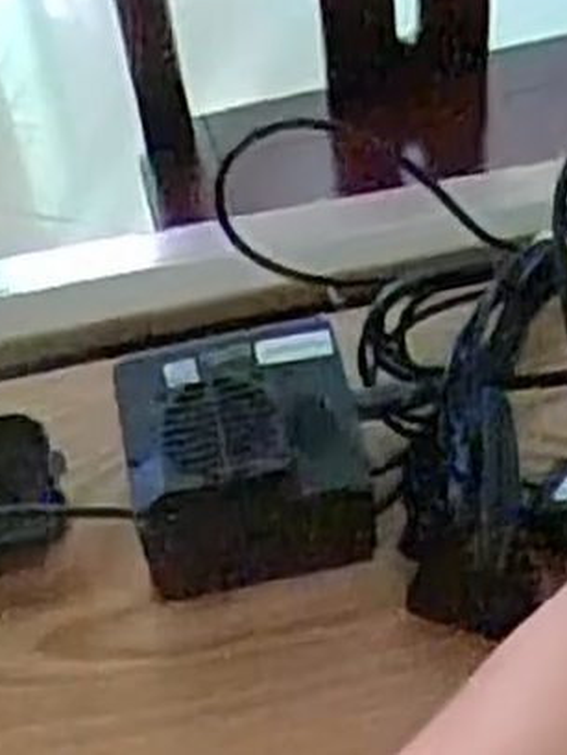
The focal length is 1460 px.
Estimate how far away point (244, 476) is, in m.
0.466
